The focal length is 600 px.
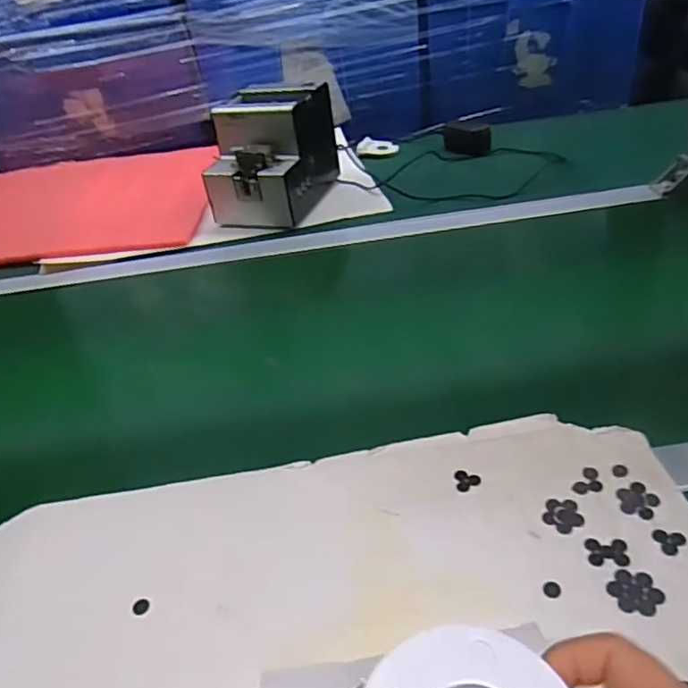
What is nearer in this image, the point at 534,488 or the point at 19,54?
the point at 534,488

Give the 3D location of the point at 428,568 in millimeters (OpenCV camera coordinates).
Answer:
(55, 147, 391)

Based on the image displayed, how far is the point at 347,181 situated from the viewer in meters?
0.938

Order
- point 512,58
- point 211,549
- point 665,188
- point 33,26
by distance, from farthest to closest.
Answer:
point 512,58 → point 33,26 → point 665,188 → point 211,549

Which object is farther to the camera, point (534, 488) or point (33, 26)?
point (33, 26)

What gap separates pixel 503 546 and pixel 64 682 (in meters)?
0.281

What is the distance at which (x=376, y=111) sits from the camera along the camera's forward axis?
1160 mm

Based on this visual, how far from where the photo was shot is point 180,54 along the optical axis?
1.068m

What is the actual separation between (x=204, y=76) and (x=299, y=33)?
0.188 m

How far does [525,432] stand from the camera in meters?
0.454

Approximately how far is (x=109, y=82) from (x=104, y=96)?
2.6cm

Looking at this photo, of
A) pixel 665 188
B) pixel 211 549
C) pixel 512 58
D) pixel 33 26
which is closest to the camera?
pixel 211 549

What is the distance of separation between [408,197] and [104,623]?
65.8cm

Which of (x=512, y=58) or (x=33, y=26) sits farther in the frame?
(x=512, y=58)

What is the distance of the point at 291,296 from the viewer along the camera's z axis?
4.486 ft

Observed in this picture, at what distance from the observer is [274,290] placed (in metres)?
1.358

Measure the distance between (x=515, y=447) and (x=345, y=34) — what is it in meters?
0.904

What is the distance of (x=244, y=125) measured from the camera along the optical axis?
2.621 ft

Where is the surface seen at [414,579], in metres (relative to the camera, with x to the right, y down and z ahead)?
(0.045, 0.152, 0.387)

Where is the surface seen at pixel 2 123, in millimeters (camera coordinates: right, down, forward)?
(-622, -401, 1103)

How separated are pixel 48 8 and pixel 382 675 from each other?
1162mm

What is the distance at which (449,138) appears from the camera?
101.1 cm

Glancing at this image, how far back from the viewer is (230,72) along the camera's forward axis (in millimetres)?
1104
